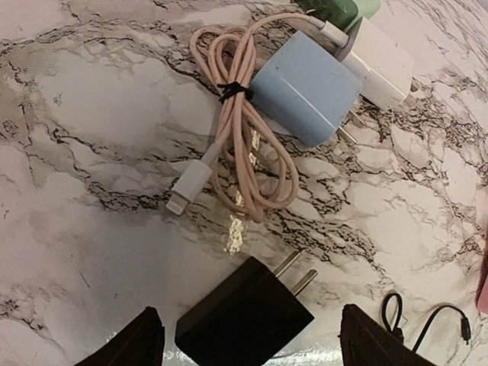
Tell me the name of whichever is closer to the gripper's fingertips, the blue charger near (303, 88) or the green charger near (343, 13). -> The blue charger
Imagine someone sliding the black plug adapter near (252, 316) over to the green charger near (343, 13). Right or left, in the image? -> Right
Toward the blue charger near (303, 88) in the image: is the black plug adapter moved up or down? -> Up
